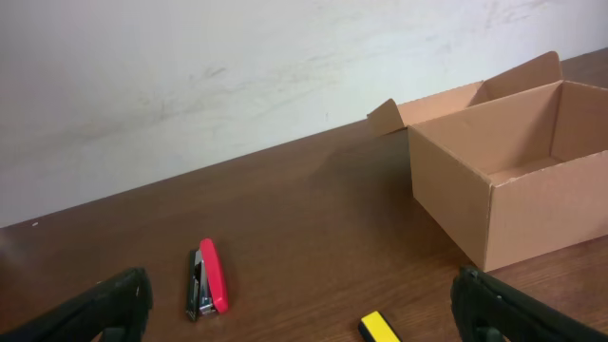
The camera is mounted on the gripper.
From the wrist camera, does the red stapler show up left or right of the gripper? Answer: left
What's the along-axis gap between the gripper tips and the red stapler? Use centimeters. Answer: 15.6
